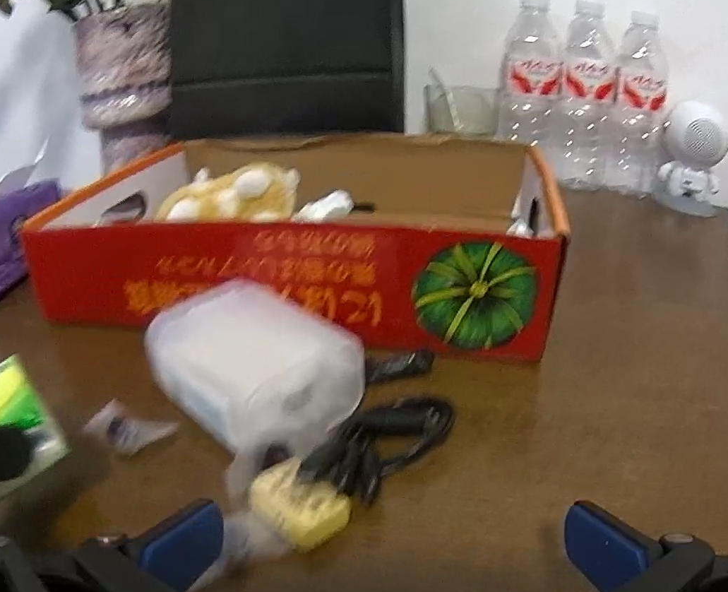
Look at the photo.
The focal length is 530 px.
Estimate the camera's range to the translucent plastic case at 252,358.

about 20.6 centimetres

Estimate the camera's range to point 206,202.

about 34.9 centimetres

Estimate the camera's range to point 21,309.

about 34.8 centimetres

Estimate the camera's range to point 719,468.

about 18.3 centimetres

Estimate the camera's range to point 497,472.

about 19.3 centimetres

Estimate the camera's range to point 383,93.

about 50.0 centimetres

